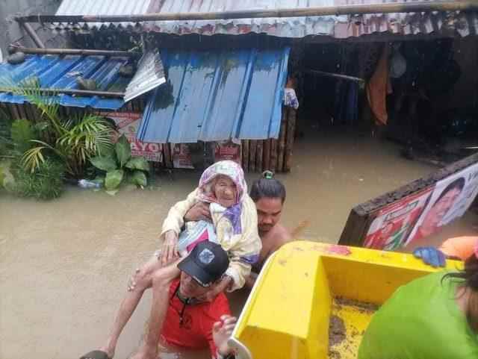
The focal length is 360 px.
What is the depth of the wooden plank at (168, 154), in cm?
541.6
